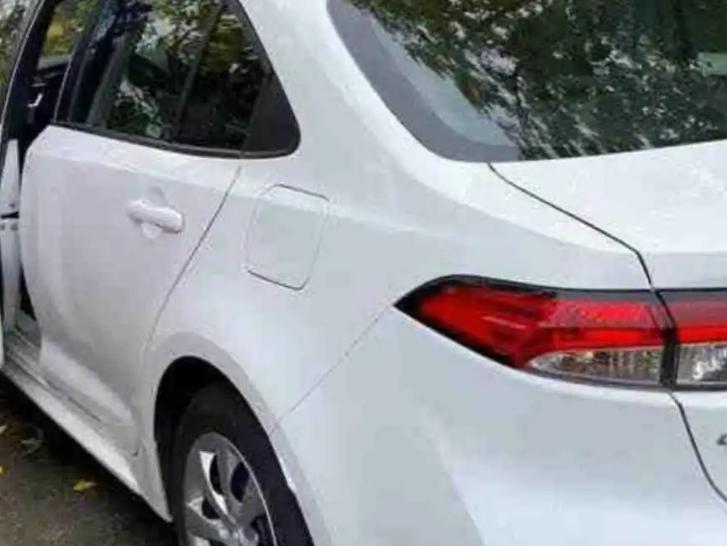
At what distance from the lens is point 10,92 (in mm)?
3744

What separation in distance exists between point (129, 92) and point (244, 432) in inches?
43.6

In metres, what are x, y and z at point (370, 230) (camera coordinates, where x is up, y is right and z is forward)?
(0.07, 0.01, 2.29)

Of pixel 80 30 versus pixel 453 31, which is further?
pixel 80 30

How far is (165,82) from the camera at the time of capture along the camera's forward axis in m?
3.16

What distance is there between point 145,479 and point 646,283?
1607 millimetres

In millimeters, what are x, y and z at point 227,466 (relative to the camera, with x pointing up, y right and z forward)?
(-417, -293, 2727)

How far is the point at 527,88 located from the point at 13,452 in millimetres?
2384

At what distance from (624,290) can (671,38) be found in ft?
3.54

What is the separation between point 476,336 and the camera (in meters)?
2.07

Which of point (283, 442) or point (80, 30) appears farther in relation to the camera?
point (80, 30)

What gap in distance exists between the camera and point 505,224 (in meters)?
2.08

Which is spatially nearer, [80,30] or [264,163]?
[264,163]

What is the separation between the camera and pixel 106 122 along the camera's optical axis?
3345 millimetres

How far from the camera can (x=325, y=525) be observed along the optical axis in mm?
2343

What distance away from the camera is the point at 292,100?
2626mm

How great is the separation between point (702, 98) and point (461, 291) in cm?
83

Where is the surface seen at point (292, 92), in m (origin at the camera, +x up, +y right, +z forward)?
(0.36, -0.15, 2.63)

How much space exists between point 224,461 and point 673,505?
1.08 meters

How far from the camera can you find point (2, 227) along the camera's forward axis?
3.77 meters

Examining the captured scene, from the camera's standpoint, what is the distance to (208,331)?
104 inches
